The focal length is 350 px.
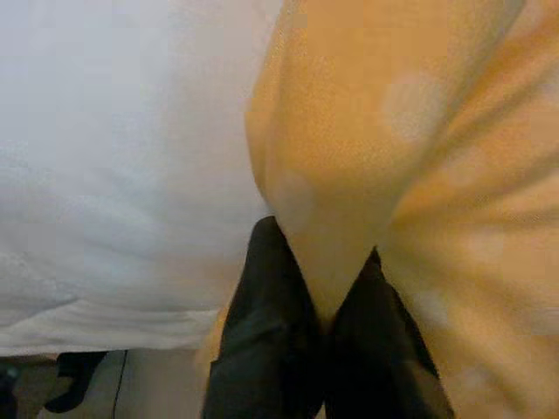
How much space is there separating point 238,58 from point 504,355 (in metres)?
0.105

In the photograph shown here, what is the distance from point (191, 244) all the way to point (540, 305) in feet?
0.332

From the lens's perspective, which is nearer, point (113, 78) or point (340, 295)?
point (340, 295)

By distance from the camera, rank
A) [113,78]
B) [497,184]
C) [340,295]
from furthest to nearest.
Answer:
1. [113,78]
2. [497,184]
3. [340,295]

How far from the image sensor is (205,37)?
3.92 inches

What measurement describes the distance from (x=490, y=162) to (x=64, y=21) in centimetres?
11.5

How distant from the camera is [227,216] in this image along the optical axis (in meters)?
0.116

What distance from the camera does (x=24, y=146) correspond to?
0.360ft

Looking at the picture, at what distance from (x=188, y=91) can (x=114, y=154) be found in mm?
31

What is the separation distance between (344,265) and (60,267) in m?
0.115

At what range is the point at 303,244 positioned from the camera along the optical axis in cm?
6.3

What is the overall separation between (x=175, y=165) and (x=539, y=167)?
9.7 centimetres

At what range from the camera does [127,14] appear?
97 mm

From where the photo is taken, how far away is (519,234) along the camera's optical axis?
0.086 meters

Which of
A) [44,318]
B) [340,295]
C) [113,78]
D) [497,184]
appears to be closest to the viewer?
[340,295]

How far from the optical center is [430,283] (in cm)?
8.8

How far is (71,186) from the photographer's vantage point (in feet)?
0.375

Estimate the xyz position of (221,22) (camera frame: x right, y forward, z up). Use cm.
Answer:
(-1.6, 9.7, 5.1)

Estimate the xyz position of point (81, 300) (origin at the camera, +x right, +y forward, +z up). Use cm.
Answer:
(-8.1, 14.4, -3.8)

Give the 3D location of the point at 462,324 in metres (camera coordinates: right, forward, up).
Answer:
(0.046, 0.088, -0.030)

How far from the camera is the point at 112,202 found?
116 mm

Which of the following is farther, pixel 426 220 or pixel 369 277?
pixel 426 220
